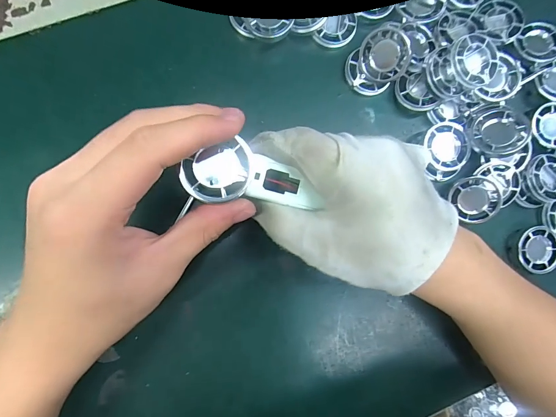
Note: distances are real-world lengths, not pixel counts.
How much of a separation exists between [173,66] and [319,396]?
0.282 m

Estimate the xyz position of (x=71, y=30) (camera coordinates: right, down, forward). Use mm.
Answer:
(-157, -135, 262)

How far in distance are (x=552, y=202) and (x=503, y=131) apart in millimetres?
87

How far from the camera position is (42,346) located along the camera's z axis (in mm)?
156

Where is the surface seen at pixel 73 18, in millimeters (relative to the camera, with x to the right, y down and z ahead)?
(-157, -146, 264)

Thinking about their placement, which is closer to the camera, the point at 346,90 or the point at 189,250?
the point at 189,250

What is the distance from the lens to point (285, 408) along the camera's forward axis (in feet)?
0.876

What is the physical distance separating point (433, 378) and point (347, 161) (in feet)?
0.743

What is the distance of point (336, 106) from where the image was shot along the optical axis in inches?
11.09

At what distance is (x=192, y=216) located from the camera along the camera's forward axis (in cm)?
17.5

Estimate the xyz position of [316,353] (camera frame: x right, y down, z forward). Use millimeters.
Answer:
(30, 115, 272)

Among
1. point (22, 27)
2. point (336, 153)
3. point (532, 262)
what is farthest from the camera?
point (532, 262)

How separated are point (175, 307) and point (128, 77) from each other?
17.7 centimetres

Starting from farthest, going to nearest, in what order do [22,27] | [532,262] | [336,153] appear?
[532,262]
[22,27]
[336,153]

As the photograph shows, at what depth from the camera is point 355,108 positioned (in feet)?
0.930

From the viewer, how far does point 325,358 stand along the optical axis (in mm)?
273

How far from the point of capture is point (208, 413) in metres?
0.262

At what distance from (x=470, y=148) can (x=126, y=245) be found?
0.257 m

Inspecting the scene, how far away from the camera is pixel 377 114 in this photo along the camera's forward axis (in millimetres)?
286

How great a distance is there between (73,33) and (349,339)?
31.9 centimetres

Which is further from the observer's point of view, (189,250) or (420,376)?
(420,376)

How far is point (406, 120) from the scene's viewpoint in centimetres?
29.1

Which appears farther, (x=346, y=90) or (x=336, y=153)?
(x=346, y=90)
